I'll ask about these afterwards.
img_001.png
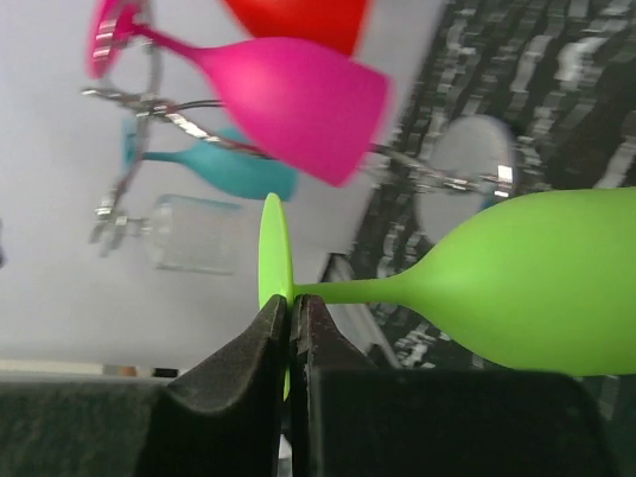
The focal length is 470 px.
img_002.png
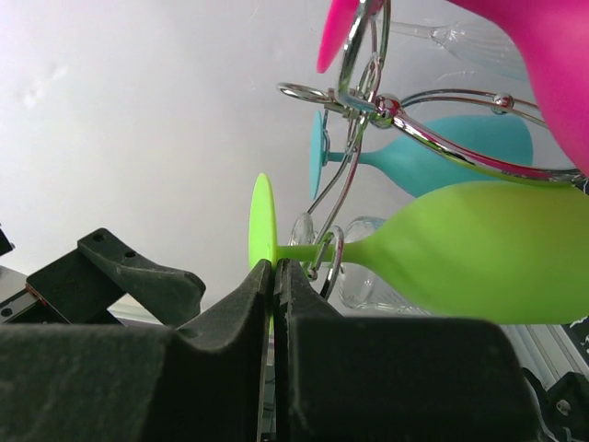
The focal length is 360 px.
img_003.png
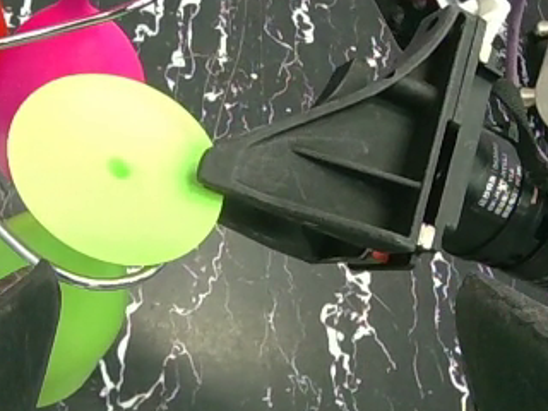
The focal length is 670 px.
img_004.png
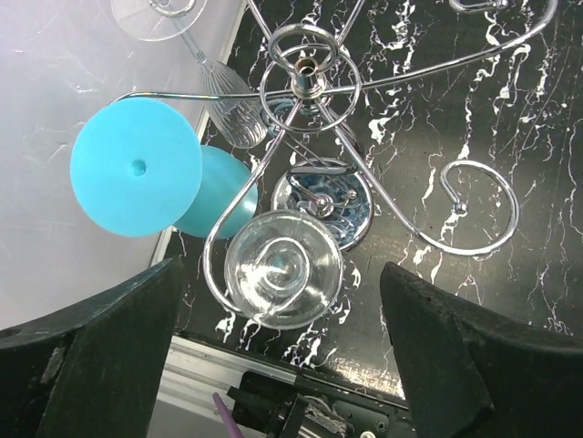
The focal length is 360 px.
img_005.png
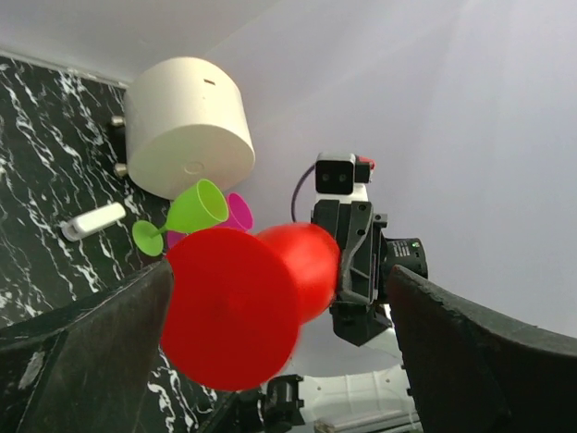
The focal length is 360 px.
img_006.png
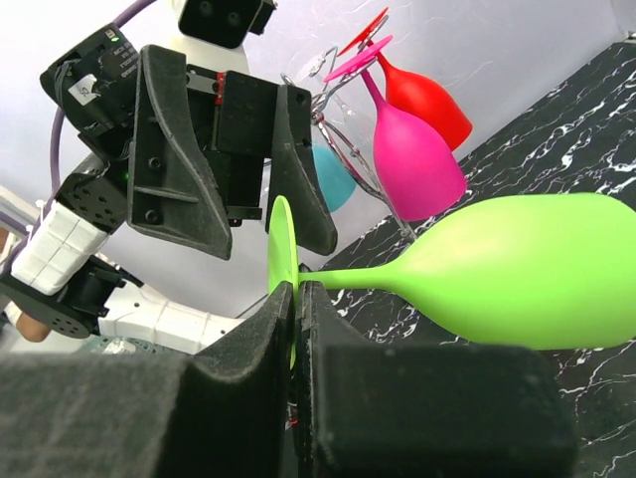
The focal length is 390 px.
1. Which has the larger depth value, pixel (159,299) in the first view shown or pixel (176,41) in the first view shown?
Pixel (159,299) in the first view shown
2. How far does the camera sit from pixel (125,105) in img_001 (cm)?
35.6cm
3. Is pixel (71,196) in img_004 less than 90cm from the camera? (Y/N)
Y
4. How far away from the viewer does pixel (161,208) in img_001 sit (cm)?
40.0cm
